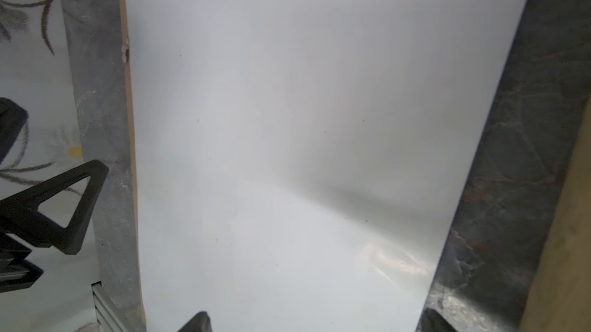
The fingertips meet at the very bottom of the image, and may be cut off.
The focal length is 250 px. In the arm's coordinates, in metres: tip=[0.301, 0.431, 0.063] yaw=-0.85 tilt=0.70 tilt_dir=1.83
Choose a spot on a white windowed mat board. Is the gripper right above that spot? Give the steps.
White windowed mat board: at (313, 92)
Spot straight below the gripper: (362, 277)
Error right in the image ≈ -0.028 m
Error up in the image ≈ 0.088 m
Image right, in the arm's axes = (cos(yaw), sin(yaw)) = (cos(-0.85), sin(-0.85)) = (0.660, -0.751)
Image up, in the arm's axes = (-sin(yaw), cos(yaw)) = (0.751, 0.660)
Move = error right · image right + error up · image up = -0.028 · (0.660, -0.751) + 0.088 · (0.751, 0.660) = (0.048, 0.079) m
Goal = tip + move = (0.301, 0.431) + (0.048, 0.079) = (0.349, 0.510) m
Length of the move = √(0.048² + 0.079²) = 0.092 m
Lined up (within 0.02 m)? 0.092 ≥ 0.02, so no
